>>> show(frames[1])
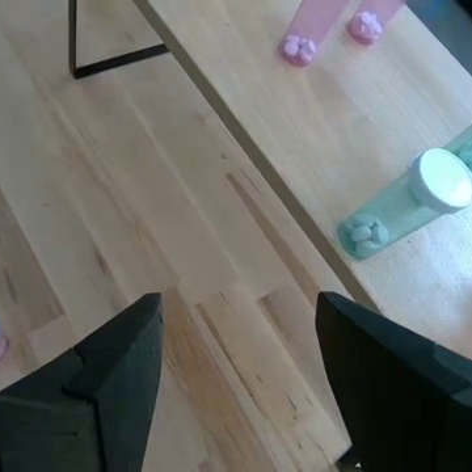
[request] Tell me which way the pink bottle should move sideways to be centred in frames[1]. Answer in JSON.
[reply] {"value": "left"}
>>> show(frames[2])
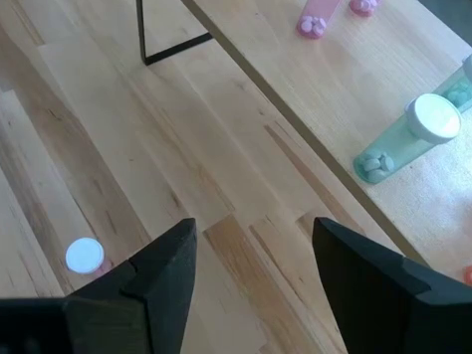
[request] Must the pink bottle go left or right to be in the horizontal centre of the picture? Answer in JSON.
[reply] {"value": "left"}
